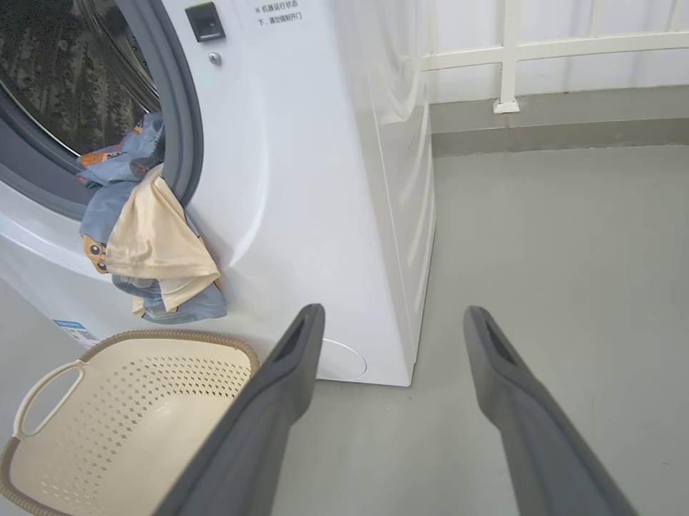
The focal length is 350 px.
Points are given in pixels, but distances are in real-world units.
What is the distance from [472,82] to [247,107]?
0.881 metres

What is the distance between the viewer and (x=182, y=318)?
434mm

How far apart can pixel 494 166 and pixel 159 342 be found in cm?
80.5

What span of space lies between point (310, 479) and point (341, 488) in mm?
42

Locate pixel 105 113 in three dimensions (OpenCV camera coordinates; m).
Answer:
(-0.371, -0.225, 0.578)

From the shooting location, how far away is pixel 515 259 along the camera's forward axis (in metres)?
0.608

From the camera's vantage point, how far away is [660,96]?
0.814 m

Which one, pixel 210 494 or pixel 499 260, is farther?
pixel 499 260

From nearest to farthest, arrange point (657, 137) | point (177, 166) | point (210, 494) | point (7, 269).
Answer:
1. point (210, 494)
2. point (177, 166)
3. point (7, 269)
4. point (657, 137)

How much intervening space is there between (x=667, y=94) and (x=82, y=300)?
1.330m

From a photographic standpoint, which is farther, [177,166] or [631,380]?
[631,380]

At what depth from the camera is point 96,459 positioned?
493 mm

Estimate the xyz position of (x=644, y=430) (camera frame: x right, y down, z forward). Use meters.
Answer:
(0.340, 0.198, 0.358)

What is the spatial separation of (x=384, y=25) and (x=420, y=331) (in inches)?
16.18

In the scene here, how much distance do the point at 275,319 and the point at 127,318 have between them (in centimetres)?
23.7

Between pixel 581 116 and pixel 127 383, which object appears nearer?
pixel 127 383

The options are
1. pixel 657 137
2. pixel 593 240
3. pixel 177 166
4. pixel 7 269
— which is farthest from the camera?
pixel 657 137

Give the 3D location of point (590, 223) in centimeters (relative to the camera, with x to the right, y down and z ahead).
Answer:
(47.1, -6.7, 62.6)

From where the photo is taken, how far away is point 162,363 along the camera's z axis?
1.752ft

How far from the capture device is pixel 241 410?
6.7 cm

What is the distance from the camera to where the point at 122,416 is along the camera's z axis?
0.536 m

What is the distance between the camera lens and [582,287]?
524mm

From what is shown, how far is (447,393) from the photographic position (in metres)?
0.461
